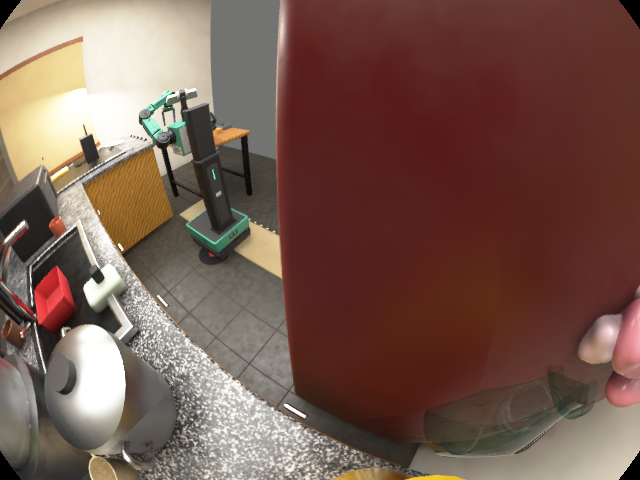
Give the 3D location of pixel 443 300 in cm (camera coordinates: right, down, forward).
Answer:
(12.4, 6.1, 20.4)

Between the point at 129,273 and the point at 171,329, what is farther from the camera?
the point at 129,273

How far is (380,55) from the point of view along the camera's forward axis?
0.372 ft

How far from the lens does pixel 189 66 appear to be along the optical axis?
7.693 ft

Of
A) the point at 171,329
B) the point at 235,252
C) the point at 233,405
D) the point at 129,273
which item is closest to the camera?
the point at 233,405

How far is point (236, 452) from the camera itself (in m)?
0.316

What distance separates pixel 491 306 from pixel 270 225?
2.159 metres

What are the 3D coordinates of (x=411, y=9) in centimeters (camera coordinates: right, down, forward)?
(5.6, -14.1, 8.3)

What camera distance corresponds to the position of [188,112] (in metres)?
1.051

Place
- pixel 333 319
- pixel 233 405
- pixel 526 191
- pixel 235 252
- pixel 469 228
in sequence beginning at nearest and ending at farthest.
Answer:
pixel 526 191
pixel 469 228
pixel 333 319
pixel 233 405
pixel 235 252

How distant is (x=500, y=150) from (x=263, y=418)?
57.5cm

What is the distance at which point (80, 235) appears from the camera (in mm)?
656

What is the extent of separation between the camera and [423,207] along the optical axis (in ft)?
0.540

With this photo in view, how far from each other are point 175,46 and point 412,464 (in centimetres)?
486.0

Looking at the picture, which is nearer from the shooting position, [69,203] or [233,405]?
[233,405]

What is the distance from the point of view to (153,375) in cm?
34.1

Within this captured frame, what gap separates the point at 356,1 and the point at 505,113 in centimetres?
12.0

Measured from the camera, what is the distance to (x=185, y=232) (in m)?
2.055

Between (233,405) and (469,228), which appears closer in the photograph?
(469,228)

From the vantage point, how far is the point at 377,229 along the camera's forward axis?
200 millimetres

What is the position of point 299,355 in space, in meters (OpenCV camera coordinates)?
(-0.053, 0.299, 0.545)

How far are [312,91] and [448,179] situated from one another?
121 millimetres

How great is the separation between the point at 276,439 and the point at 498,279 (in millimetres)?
498
